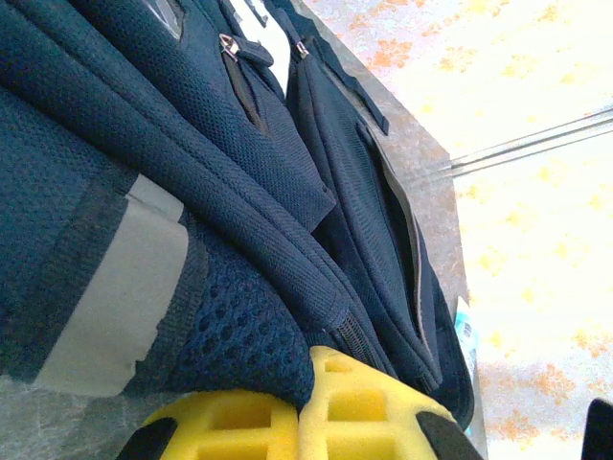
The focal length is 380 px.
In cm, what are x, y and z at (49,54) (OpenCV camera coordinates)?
(-3.5, -2.4, 5.1)

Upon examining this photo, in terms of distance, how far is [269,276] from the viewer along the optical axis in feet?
0.255

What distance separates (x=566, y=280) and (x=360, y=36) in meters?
0.511

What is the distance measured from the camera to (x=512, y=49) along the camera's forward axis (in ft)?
1.623

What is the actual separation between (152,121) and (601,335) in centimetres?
72.6

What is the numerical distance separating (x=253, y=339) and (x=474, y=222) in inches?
30.16

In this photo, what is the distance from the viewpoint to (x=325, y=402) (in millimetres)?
68

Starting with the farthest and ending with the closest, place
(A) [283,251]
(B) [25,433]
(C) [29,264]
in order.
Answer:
(B) [25,433]
(A) [283,251]
(C) [29,264]

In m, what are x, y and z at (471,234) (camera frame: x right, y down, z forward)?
(0.335, 0.007, 0.741)

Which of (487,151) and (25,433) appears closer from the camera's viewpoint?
(25,433)

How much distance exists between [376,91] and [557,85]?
0.282 meters

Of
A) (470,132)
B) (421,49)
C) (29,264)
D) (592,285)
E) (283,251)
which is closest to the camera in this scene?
(29,264)

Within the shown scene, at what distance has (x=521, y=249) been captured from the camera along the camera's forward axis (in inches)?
26.59

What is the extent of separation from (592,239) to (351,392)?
2.333ft

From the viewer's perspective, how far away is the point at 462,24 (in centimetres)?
45.8

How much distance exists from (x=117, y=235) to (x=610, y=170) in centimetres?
77.9

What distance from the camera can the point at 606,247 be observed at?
0.594 m

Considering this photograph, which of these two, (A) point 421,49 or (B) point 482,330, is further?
(B) point 482,330

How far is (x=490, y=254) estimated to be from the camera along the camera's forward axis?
2.323ft

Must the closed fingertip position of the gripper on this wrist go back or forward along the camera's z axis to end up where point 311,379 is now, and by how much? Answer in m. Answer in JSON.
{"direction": "back", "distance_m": 0.024}

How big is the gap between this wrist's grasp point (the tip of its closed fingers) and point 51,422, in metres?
0.147

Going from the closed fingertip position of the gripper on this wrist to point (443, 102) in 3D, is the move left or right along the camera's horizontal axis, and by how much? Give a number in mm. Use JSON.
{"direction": "right", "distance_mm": 226}

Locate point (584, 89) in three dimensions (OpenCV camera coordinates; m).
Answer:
(0.431, -0.215, 0.568)

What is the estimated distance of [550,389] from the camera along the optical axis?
598 mm

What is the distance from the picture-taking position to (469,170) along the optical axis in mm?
755

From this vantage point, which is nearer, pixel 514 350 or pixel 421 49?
pixel 421 49

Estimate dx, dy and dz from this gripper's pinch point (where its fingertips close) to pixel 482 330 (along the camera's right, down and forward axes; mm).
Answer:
(329, 147, 591)
